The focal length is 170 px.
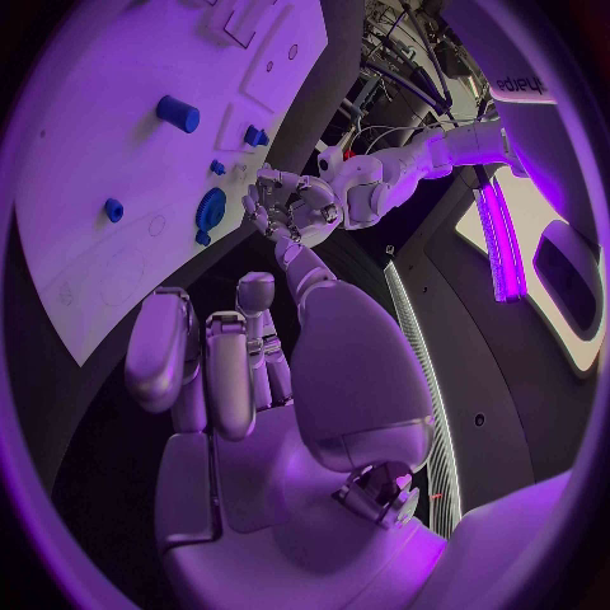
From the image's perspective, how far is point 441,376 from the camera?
120.8 cm

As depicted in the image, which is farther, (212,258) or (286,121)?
(212,258)

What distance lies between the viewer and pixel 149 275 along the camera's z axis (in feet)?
0.580

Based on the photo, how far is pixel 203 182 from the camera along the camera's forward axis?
0.626 feet

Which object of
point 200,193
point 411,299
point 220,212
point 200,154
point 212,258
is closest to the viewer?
point 200,154

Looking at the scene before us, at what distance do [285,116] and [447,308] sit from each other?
2.024 m

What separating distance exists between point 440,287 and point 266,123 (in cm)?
221.6

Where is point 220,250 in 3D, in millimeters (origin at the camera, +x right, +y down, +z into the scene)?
(-203, -110, 402)

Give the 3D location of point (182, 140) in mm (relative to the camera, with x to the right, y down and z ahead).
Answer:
(-117, -131, 116)

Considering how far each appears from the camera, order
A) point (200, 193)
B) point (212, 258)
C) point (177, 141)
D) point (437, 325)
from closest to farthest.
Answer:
point (177, 141) → point (200, 193) → point (212, 258) → point (437, 325)

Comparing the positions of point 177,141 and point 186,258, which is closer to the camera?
point 177,141

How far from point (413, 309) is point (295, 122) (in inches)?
84.11

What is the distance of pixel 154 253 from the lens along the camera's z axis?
16.9 centimetres

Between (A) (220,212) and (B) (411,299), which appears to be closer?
(A) (220,212)

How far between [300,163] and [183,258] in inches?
20.86

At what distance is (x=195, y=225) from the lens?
0.751 feet

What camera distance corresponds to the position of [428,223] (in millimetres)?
2236

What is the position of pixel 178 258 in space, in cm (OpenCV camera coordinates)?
(-19.5, -5.9, 23.0)

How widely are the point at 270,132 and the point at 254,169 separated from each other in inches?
2.69

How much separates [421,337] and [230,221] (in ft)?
6.502

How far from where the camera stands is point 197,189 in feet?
0.618

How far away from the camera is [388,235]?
2739mm

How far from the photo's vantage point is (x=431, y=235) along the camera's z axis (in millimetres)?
2084
